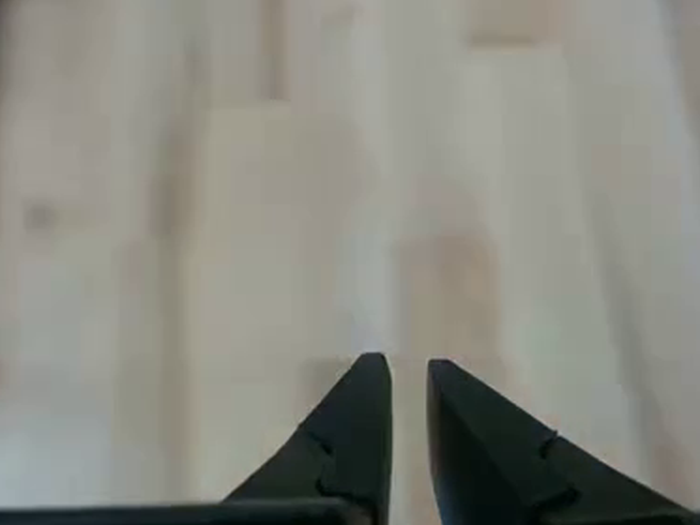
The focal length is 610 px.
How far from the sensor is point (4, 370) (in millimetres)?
279

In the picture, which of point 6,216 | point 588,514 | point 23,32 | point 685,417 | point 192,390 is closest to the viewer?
point 588,514

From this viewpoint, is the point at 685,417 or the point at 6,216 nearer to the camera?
the point at 685,417

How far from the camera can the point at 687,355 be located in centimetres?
23.4

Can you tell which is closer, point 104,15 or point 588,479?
point 588,479

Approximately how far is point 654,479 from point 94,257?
0.845ft

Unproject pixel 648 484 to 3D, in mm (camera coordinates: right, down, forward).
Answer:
(112, 84, 224)

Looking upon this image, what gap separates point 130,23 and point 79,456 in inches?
8.69

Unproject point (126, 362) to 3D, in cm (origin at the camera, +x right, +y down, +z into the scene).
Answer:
(-10.0, 4.5, 27.1)

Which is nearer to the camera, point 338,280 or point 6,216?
point 338,280

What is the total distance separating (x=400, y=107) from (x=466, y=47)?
1.71 inches

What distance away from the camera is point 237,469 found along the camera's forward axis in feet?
0.818

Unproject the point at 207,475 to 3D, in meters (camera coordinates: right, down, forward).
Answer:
(-0.059, 0.089, 0.251)

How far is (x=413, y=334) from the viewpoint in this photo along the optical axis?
25.4cm

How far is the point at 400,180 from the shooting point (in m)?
0.275

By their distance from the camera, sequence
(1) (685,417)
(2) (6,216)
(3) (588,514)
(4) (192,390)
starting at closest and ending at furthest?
(3) (588,514), (1) (685,417), (4) (192,390), (2) (6,216)

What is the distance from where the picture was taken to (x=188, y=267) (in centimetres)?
27.9

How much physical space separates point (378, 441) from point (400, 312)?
18.5cm

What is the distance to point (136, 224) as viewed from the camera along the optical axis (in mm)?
290

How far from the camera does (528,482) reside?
0.063 metres

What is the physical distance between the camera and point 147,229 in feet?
0.945

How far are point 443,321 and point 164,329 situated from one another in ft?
0.407

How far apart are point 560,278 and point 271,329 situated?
124 mm
